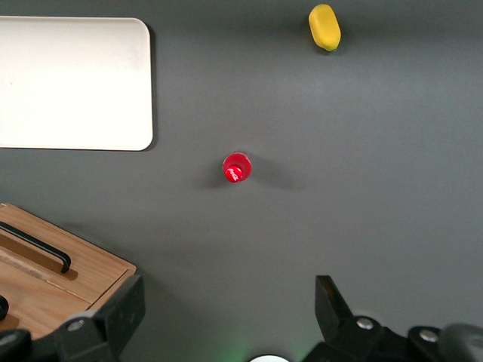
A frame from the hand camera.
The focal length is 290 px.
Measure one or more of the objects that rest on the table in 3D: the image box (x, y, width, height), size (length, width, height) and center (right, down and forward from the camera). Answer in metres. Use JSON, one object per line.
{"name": "red bottle", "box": [223, 152, 29, 31], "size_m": [0.048, 0.040, 0.193], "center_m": [-0.006, -0.035, 0.547]}

